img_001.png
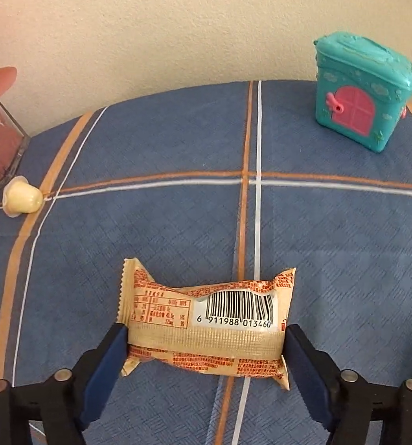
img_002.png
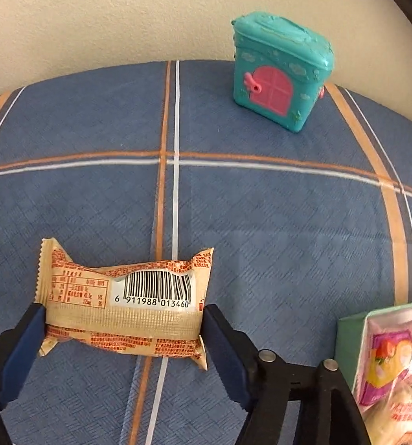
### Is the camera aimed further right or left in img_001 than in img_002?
left

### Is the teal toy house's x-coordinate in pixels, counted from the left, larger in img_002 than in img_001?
no

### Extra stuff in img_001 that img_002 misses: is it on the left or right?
left

